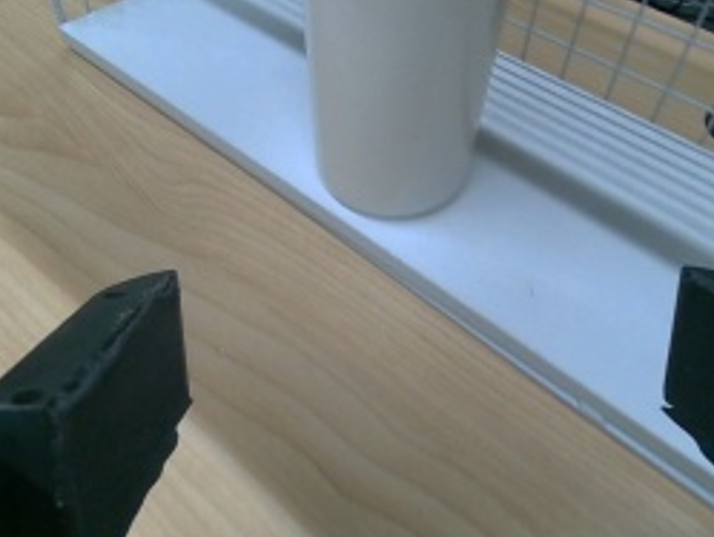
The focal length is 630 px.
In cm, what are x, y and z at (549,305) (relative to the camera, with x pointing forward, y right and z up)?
(22.9, 7.1, -1.4)

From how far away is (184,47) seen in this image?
33.2 centimetres

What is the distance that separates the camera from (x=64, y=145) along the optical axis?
0.304 metres

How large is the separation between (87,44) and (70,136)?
0.059 meters

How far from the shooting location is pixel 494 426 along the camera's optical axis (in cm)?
21.6

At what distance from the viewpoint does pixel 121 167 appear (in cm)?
29.4

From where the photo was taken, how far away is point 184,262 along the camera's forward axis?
10.20 inches

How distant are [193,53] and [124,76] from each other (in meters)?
0.037

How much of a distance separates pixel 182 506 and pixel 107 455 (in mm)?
144

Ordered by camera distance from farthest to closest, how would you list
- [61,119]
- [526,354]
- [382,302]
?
[61,119]
[382,302]
[526,354]

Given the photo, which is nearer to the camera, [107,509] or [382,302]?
[107,509]

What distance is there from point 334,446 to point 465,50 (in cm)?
13.6

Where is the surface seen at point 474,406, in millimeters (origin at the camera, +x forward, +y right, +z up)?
(221, 42, -49)

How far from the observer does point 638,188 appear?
27.0 centimetres

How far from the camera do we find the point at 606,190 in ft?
0.880

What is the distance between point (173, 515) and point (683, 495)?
0.539ft

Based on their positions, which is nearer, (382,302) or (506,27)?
(382,302)

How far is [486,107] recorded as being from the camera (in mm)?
303

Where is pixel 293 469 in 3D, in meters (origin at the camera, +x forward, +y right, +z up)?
(0.205, -0.020, -0.065)

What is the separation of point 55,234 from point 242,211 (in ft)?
0.258

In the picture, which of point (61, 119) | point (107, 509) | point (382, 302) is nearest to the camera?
point (107, 509)

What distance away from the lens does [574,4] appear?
1.319 feet

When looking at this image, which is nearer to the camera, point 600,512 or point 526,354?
point 600,512
